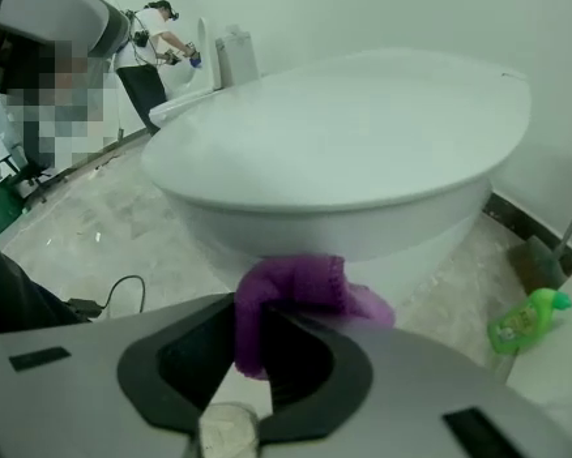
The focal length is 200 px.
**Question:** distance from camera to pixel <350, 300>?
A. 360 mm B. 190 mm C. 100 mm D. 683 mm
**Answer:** C.

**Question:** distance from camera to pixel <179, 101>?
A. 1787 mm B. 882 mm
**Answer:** B.

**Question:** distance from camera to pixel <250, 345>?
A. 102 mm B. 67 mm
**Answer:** A.

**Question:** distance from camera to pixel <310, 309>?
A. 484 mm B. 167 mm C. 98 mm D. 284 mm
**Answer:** C.

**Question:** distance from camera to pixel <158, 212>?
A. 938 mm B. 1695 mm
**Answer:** A.

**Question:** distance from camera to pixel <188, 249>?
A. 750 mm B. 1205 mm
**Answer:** A.

